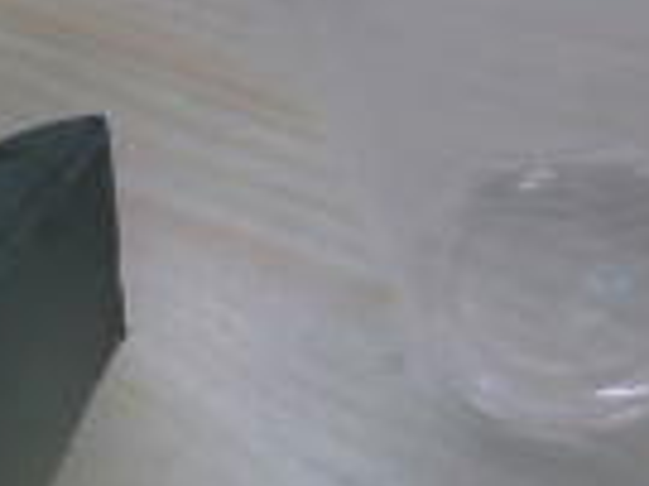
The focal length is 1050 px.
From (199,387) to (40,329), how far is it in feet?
0.264

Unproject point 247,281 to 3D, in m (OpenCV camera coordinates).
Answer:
(-0.012, 0.006, 0.173)

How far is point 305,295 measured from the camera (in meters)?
0.169

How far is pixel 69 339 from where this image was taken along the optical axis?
0.298 ft

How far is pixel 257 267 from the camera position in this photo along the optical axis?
0.571 feet

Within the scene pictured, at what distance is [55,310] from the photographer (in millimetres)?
87

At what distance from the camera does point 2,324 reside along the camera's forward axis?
0.256 feet

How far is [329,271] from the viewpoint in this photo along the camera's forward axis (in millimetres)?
170

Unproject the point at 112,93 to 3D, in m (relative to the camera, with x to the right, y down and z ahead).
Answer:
(-0.041, -0.030, 0.209)

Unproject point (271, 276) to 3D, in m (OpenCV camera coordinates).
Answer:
(-0.008, 0.005, 0.173)

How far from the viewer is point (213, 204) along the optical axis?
0.607 feet

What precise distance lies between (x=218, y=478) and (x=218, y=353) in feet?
0.067

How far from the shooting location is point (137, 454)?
15.9 cm

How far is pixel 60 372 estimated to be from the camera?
0.090m
